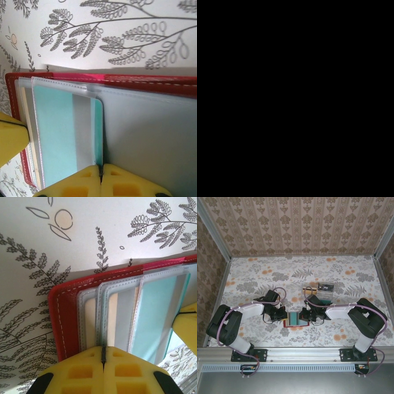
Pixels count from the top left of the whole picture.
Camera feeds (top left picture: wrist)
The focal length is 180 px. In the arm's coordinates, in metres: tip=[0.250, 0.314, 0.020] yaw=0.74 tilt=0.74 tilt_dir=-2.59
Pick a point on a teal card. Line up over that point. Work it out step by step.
Teal card: at (55, 129)
Spot straight below the gripper: (110, 165)
Offset right in the image ≈ -0.036 m
Offset up in the image ≈ 0.015 m
Image right, in the arm's axes = (cos(yaw), sin(yaw)) = (cos(0.74), sin(0.74)) = (0.738, 0.674)
Image up, in the arm's axes = (-sin(yaw), cos(yaw)) = (-0.674, 0.738)
Move = offset right × image right + offset up × image up = -0.036 × (0.738, 0.674) + 0.015 × (-0.674, 0.738) = (-0.037, -0.013) m
Target = tip + move = (0.250, 0.314) + (-0.037, -0.013) = (0.213, 0.301) m
Length of the move = √((-0.037)² + (-0.013)²) = 0.039 m
Lined up before moving (within 0.02 m)? 0.039 ≥ 0.02, so no
